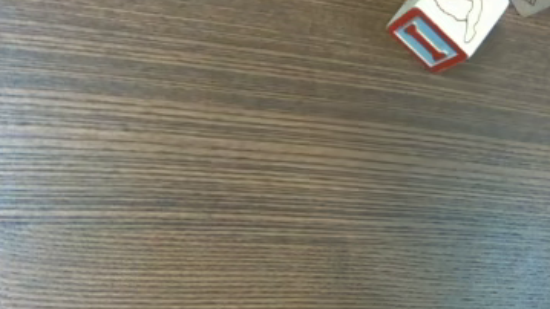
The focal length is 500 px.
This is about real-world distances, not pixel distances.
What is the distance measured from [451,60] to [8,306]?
0.191 meters

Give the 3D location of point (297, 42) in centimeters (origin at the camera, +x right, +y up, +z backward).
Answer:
(1.0, 4.6, -20.6)

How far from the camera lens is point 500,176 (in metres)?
0.220

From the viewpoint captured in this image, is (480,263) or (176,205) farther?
(480,263)

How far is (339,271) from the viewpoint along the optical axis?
20.4 cm

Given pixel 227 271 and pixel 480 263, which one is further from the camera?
pixel 480 263

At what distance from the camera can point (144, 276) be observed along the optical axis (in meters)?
0.190

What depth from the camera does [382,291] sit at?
20.7 cm

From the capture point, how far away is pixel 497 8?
7.50 inches

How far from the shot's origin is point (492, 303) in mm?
216

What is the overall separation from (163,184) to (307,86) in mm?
70

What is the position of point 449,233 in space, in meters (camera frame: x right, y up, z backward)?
(0.077, -0.035, -0.214)

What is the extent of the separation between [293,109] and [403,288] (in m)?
0.090

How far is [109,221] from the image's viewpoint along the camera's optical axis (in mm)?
189

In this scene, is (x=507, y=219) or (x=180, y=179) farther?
(x=507, y=219)

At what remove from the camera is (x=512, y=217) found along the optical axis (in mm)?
220

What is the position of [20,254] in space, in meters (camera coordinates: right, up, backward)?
(-0.091, -0.036, -0.183)

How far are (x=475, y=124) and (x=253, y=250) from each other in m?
0.114

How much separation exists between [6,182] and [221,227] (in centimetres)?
7.8

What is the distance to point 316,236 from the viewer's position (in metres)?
0.203
